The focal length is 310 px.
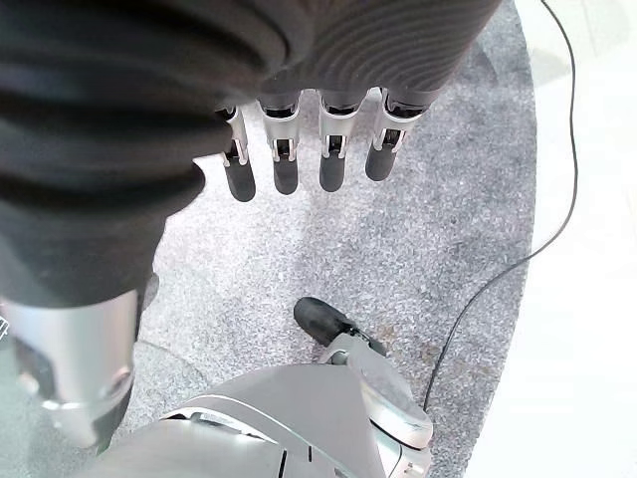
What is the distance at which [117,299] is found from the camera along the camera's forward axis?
0.06m

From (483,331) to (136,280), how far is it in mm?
666

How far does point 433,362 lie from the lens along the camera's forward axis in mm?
594

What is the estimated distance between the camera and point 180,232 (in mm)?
702

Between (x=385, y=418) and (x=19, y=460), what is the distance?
767 millimetres

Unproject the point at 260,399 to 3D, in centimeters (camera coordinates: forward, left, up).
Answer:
(15.7, 2.2, -7.1)

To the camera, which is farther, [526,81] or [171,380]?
[526,81]

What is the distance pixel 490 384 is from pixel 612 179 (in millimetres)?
509

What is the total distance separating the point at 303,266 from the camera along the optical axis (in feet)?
2.17

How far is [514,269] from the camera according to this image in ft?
2.06

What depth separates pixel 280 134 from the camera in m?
0.14

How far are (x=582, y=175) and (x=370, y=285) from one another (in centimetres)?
50.9

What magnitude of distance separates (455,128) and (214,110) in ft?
2.62

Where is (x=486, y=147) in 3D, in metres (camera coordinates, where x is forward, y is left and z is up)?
(0.707, -0.406, 0.241)

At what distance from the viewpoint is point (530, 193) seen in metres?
0.67

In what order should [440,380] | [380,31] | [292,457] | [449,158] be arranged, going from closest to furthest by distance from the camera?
[380,31]
[292,457]
[440,380]
[449,158]

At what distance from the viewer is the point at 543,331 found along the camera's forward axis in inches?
23.23

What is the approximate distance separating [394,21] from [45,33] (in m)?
0.07

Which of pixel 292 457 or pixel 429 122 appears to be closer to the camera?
pixel 292 457

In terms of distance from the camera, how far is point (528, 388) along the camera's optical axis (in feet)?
1.85

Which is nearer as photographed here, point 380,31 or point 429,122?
point 380,31

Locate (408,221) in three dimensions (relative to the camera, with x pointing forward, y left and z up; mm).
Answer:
(672, -223, 73)

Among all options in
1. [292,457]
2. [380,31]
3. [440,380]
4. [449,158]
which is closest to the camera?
[380,31]
